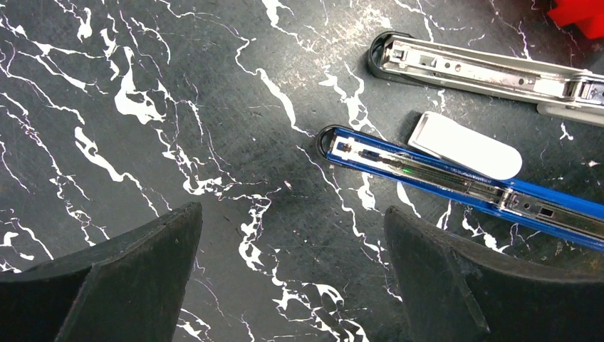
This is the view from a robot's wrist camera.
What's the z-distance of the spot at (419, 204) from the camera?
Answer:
approximately 248 mm
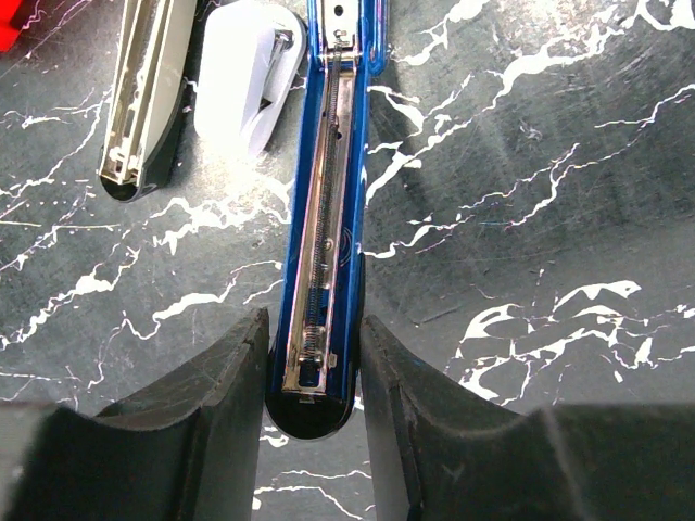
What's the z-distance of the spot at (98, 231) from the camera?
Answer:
approximately 269 mm
